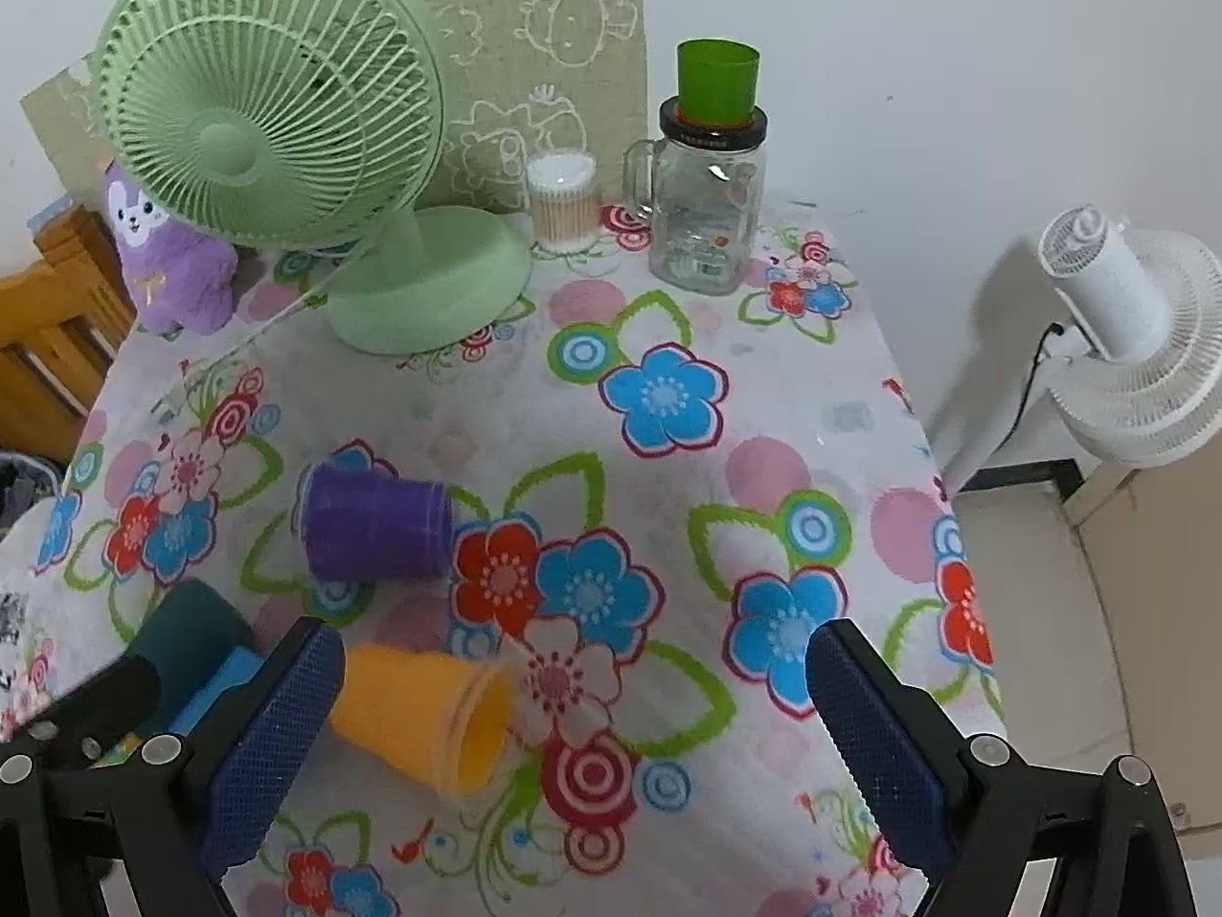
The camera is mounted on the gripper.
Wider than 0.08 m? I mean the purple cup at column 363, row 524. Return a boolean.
False

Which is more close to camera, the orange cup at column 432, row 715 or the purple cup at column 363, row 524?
The orange cup, by the look of it.

